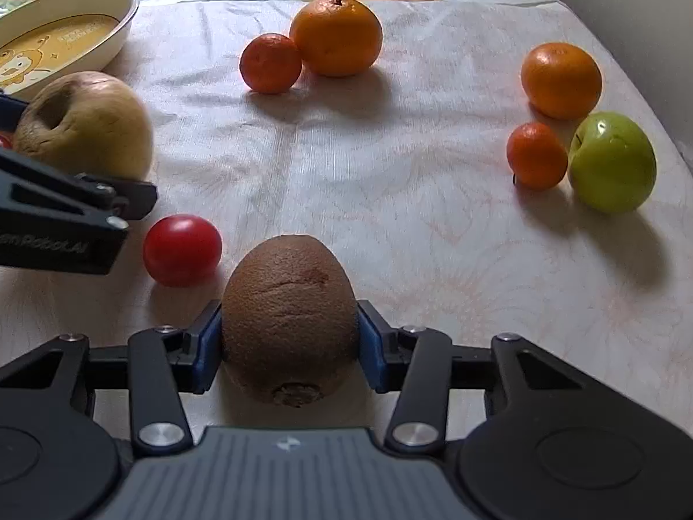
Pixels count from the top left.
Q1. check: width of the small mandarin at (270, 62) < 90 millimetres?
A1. yes

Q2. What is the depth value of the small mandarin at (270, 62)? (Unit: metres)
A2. 0.252

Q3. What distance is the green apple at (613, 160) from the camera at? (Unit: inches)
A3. 6.7

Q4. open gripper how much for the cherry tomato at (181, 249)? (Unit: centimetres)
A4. 3.4

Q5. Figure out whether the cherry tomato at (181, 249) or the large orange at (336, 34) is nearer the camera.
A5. cherry tomato

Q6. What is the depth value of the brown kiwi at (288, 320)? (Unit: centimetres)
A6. 11.6

